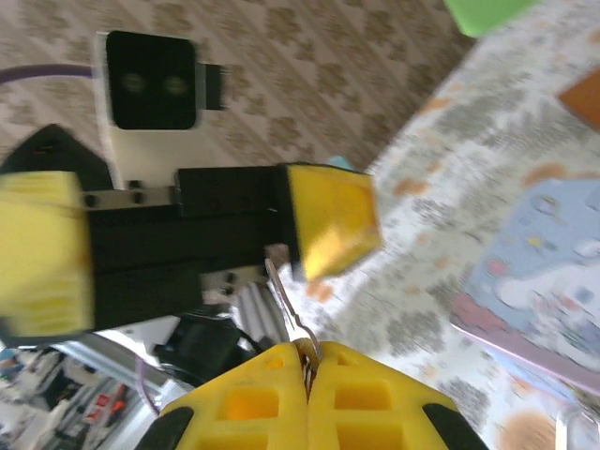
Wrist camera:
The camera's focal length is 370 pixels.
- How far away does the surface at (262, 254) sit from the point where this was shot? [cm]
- That's 20.0 cm.
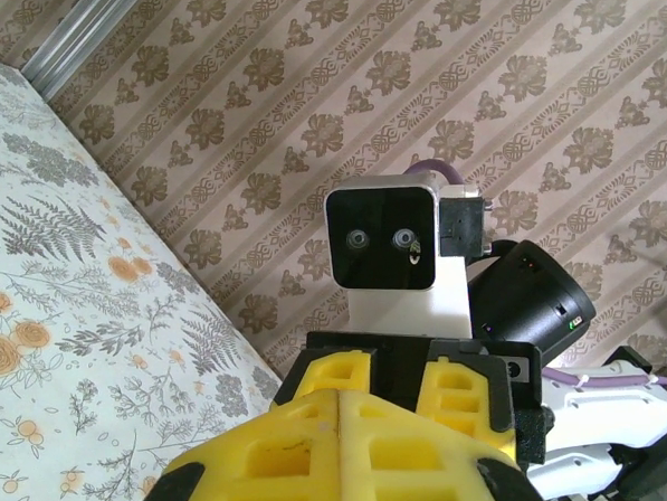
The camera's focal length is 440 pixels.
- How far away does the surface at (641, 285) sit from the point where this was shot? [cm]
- That's 62.4 cm.
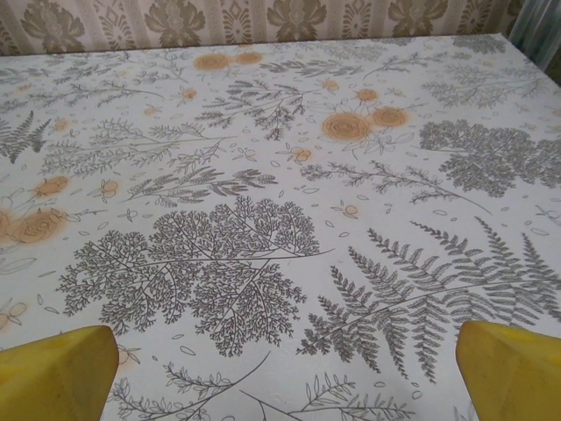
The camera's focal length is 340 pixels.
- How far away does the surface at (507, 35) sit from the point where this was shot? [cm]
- That's 42.0 cm.
